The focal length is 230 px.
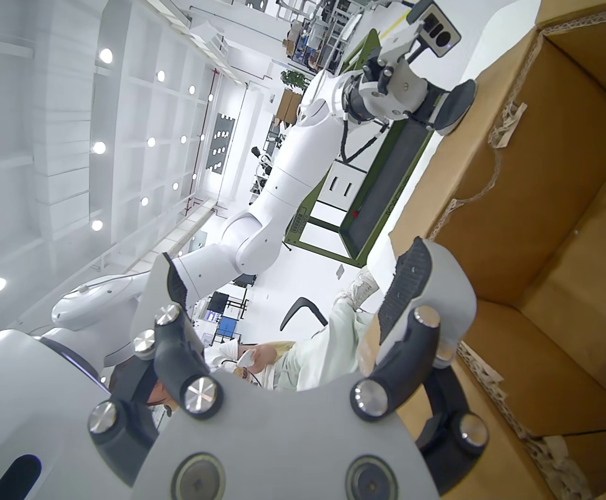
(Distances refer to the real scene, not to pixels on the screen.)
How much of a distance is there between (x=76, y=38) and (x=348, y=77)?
523.3 cm

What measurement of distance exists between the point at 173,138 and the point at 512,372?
697.4 centimetres

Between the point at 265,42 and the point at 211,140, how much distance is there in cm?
287.3

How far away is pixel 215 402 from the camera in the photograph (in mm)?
54

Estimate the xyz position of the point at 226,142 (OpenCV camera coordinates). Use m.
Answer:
(-1.945, -2.777, 6.433)

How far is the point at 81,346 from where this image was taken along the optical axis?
28.1 centimetres

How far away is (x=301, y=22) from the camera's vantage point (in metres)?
4.362

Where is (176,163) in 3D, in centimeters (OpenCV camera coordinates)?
(-320.6, -209.2, 611.3)

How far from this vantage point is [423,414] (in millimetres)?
156

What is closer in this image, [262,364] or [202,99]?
[262,364]

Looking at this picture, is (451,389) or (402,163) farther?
(402,163)

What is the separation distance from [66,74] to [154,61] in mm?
1766

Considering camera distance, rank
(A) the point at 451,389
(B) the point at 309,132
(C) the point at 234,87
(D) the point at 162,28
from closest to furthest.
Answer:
(A) the point at 451,389 < (B) the point at 309,132 < (D) the point at 162,28 < (C) the point at 234,87

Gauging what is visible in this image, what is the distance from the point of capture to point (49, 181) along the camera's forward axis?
11.625 ft

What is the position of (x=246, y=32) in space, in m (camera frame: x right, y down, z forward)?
(-0.997, -4.457, 4.626)

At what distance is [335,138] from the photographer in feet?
1.230

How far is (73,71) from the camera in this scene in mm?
3235

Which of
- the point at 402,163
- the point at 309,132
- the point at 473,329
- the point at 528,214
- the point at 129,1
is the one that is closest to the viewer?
the point at 473,329

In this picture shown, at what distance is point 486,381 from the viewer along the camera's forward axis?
0.127 metres

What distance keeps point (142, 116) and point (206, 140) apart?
6.383 feet

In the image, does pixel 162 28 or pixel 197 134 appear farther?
pixel 197 134

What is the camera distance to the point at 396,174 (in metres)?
0.891

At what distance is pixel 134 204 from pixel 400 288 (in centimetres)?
652.5
